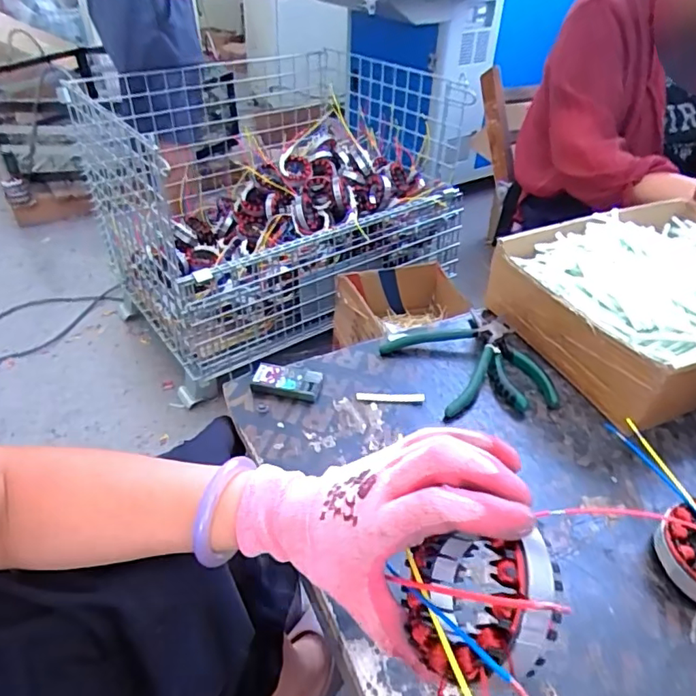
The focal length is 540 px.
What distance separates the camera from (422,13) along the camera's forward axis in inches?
69.46

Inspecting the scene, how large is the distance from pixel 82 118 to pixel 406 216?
85.9 cm

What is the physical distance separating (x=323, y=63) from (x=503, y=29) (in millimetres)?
666

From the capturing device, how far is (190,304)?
45.55 inches

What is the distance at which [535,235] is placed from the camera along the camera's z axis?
630mm

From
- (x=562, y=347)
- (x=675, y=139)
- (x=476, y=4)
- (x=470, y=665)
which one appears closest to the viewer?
(x=470, y=665)

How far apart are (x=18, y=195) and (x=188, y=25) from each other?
40.30 inches

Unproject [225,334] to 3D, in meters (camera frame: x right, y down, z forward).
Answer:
(-0.281, -0.030, 1.248)

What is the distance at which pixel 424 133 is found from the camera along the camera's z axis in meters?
1.48

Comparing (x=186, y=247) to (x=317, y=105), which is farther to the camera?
(x=317, y=105)

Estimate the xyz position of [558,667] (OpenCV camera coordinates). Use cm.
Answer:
(13.8, 21.1, 35.8)

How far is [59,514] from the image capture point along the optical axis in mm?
346

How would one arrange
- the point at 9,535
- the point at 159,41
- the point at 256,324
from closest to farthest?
the point at 9,535, the point at 256,324, the point at 159,41

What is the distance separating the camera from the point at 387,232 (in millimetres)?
1375

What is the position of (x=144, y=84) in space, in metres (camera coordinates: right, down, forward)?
(-0.555, -0.718, 1.483)

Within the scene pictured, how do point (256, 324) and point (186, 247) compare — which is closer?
point (256, 324)

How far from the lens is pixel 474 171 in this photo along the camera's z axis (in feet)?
7.06

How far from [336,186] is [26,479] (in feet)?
3.64

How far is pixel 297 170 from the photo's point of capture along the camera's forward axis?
141.5cm

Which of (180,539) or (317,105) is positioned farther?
(317,105)

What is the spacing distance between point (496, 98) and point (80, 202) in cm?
168.8

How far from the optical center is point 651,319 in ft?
1.71

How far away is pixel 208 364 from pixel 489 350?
0.82 metres
